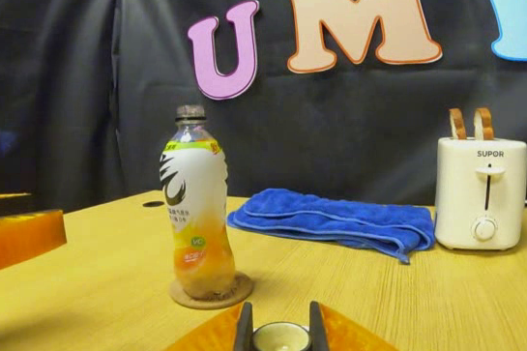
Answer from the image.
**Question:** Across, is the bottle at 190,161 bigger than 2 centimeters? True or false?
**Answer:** True.

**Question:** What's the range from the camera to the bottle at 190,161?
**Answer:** Around 257 millimeters.

